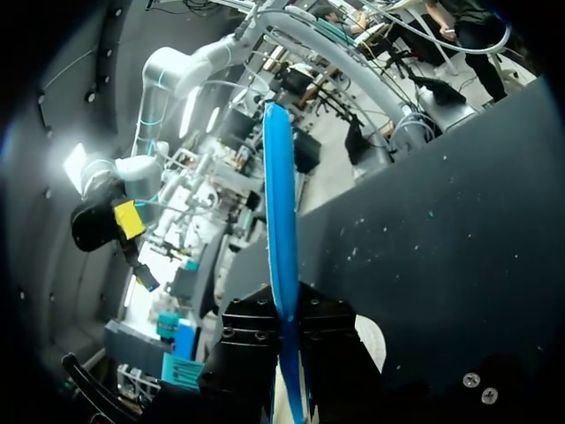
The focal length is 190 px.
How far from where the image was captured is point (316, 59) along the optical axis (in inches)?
99.93

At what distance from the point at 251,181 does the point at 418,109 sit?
6.244ft

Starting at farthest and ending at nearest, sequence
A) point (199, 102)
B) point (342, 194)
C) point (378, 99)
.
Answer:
point (199, 102) > point (378, 99) > point (342, 194)

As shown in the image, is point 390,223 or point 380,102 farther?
point 380,102

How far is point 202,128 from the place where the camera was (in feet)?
15.39

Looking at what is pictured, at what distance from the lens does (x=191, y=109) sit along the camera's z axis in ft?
10.36

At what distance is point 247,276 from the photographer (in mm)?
466

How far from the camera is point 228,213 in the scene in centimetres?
398.8

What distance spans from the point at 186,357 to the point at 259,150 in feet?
7.18

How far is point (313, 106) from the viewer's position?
3.68 m

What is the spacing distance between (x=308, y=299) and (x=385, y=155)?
0.97m

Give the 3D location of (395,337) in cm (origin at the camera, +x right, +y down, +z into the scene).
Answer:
(8.9, 10.1, 11.3)

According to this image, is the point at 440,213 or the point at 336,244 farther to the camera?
the point at 336,244

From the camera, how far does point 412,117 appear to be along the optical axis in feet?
2.21

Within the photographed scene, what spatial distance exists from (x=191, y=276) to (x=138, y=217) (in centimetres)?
217.4

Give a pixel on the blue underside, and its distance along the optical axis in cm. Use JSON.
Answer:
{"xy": [281, 221], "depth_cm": 7.6}

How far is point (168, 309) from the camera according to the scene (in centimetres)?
389.1

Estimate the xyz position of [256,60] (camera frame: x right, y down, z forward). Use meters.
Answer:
(-0.907, -4.536, 3.934)
